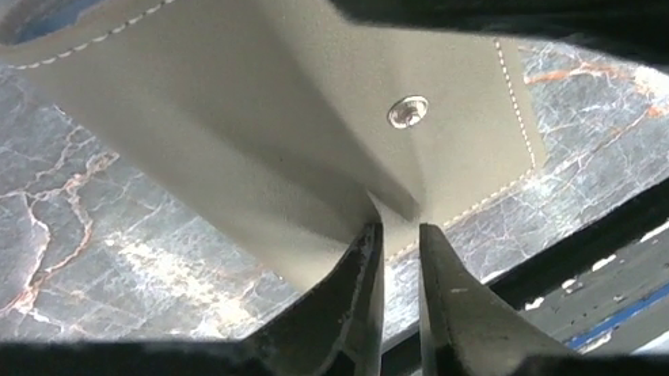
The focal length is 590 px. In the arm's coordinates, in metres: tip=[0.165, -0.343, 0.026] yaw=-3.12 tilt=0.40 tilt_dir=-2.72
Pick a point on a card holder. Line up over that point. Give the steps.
Card holder: at (272, 94)
Going straight down, the gripper lands at: (376, 188)
Offset right in the picture: about -0.025 m
Offset up in the picture: about 0.052 m
Picture right, in the arm's axes = (cos(yaw), sin(yaw)) = (cos(-3.12), sin(-3.12)) = (-1.000, -0.022)
Picture up, in the arm's axes = (-sin(yaw), cos(yaw)) = (0.022, -1.000)
Move = offset right * picture right + offset up * picture up = -0.025 * (-1.000, -0.022) + 0.052 * (0.022, -1.000) = (0.026, -0.051) m
Target = tip + move = (0.165, -0.343) + (0.026, -0.051) = (0.191, -0.394) m
Length of the move = sqrt(0.026^2 + (-0.051)^2) = 0.057 m
Lined up to begin with (within 0.02 m)? 0.057 >= 0.02, so no
